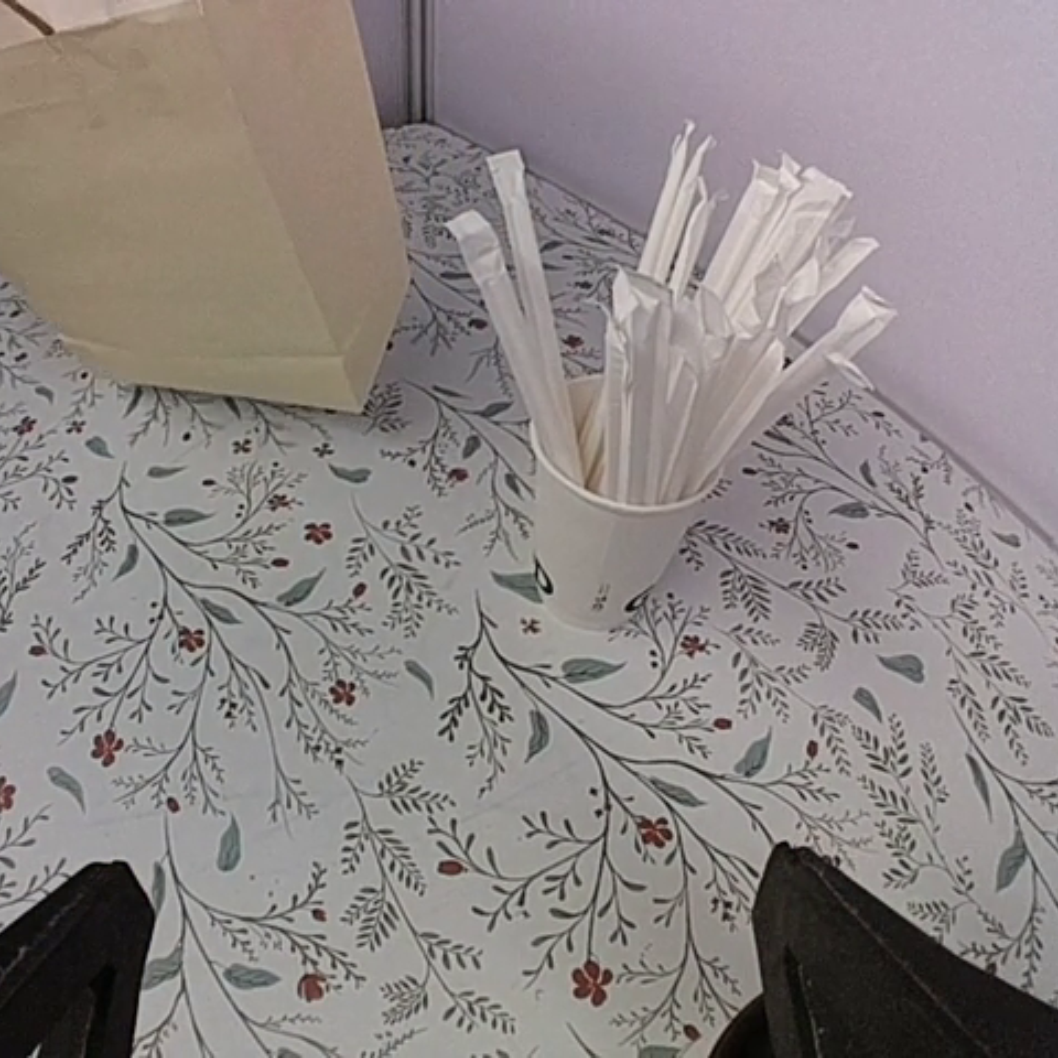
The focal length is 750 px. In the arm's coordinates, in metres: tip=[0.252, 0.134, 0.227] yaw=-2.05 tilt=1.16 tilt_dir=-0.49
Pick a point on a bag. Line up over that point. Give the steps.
Bag: at (162, 164)
Going straight down, the gripper lands at: (434, 1014)
Gap right in the picture: about -0.119 m
Gap up in the picture: about 0.290 m
Picture right, in the arm's axes = (cos(yaw), sin(yaw)) = (cos(-2.05), sin(-2.05)) = (-0.461, -0.887)
Picture up, in the arm's axes = (-sin(yaw), cos(yaw)) = (0.887, -0.461)
Move = gap right * picture right + gap up * picture up = -0.119 * (-0.461, -0.887) + 0.290 * (0.887, -0.461) = (0.312, -0.028) m
New position = tip + move = (0.252, 0.134) + (0.312, -0.028) = (0.564, 0.106) m
Distance to move = sqrt(0.312^2 + (-0.028)^2) = 0.313 m
Lined up already (within 0.02 m)? 0.313 >= 0.02, so no
